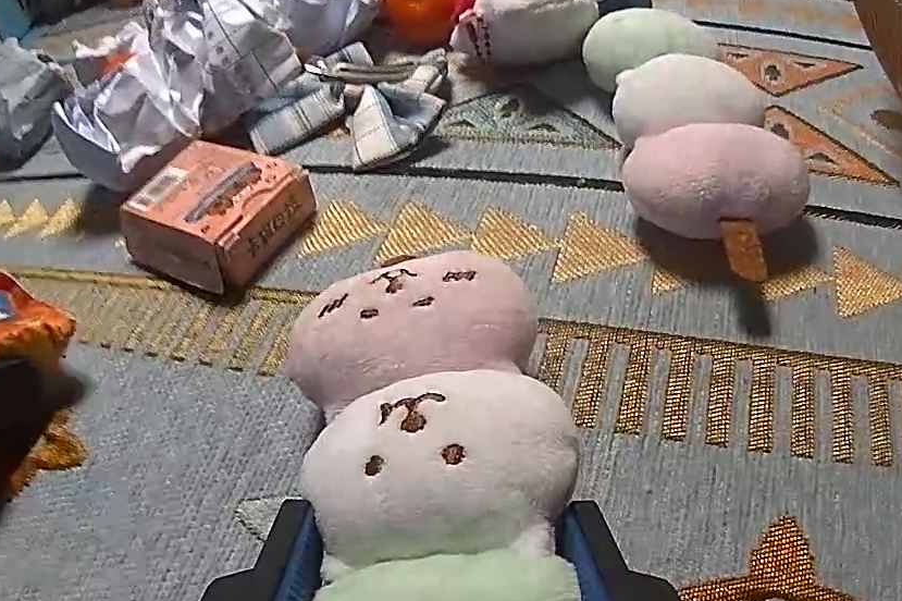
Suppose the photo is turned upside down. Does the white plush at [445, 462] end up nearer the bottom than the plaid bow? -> No
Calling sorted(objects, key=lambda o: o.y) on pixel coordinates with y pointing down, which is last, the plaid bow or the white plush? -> The white plush
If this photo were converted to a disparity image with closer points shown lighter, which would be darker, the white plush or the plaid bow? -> The plaid bow
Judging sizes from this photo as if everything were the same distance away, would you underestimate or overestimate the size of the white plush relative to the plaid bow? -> Overestimate
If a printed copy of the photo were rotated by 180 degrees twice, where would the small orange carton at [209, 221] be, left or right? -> Left
